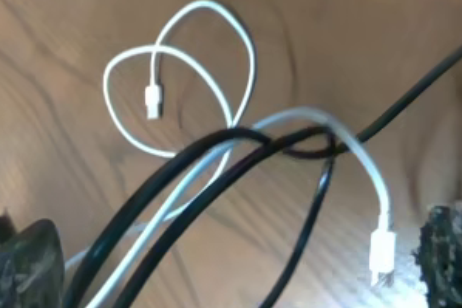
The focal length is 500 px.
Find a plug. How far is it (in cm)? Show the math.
Pixel: (382, 237)
Opposite edges: (380, 284), (384, 230)
Size in pixels = sqrt((384 - 380)**2 + (284 - 230)**2) = 54 px
Real size ~ 2.8 cm
Distance = focal length * real size / size in pixels = 500 * 2.8 / 54 = 25.9 cm
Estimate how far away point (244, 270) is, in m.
0.327
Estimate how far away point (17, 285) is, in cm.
8.6
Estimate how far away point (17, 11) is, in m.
0.652
